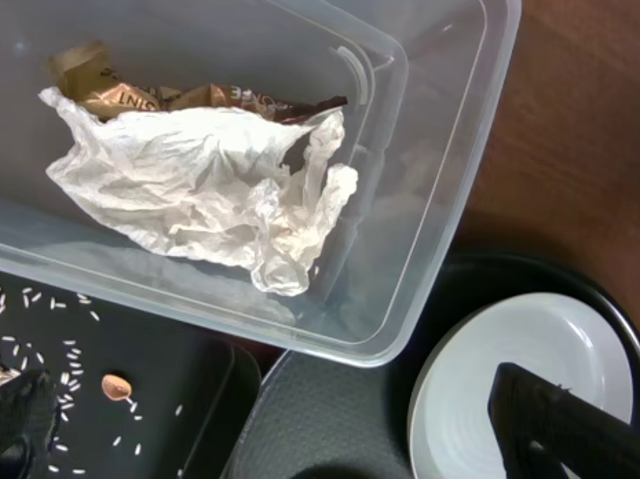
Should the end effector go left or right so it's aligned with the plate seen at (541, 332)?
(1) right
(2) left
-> (1) right
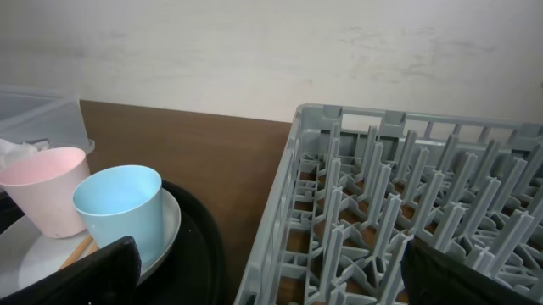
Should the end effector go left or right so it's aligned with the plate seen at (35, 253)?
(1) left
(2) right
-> (1) left
